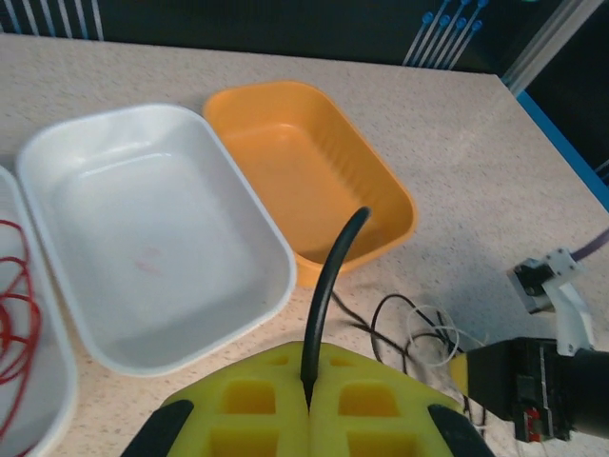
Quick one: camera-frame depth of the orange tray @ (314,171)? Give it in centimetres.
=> 46.2 centimetres
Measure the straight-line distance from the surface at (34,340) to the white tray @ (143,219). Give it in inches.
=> 5.3 inches
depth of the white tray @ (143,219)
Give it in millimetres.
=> 362 millimetres
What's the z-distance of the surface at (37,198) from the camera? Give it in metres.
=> 0.290 metres
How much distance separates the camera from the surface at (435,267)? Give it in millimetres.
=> 436 millimetres
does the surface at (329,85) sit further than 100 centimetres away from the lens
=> no
